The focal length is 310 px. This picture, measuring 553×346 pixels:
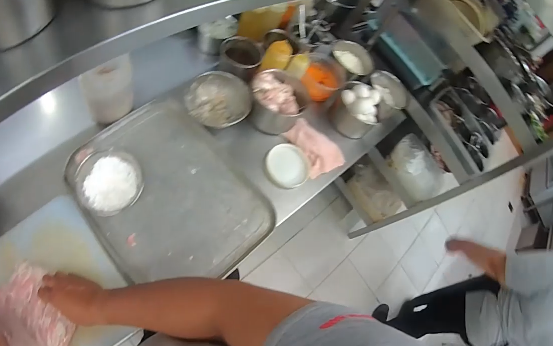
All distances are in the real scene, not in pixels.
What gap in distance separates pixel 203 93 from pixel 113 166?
31.4 cm

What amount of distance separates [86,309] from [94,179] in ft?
1.024

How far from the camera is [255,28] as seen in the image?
884mm

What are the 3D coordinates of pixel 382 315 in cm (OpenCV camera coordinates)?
(68.0, 85.9, 169.4)

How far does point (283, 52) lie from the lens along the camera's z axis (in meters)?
0.786

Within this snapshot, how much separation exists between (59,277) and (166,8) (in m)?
0.492

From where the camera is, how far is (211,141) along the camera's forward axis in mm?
760

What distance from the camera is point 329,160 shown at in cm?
83.9

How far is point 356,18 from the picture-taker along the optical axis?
109.4cm

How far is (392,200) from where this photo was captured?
1665 millimetres

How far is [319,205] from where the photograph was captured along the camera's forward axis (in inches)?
69.97

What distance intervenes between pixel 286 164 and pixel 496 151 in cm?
107.3

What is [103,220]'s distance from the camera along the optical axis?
59.6cm

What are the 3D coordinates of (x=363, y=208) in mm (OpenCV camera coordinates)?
(473, 186, 1617)

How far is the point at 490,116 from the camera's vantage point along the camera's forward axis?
4.240ft

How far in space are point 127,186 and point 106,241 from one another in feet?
0.430

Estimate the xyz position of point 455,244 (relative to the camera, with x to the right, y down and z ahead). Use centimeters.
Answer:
(72.3, 26.5, 106.1)
